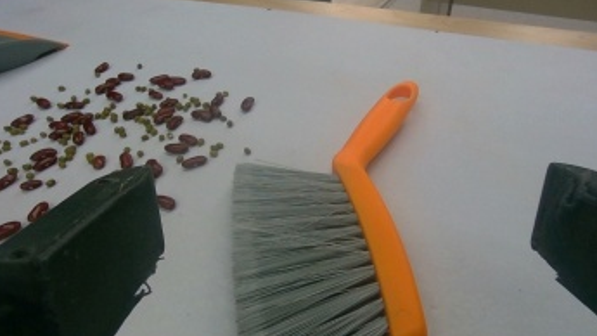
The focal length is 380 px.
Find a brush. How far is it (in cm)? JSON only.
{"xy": [331, 314], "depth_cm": 15.6}
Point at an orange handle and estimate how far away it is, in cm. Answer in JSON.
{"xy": [378, 129], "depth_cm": 24.1}
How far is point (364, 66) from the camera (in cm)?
33.8
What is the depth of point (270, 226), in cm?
19.1
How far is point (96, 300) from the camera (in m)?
0.06
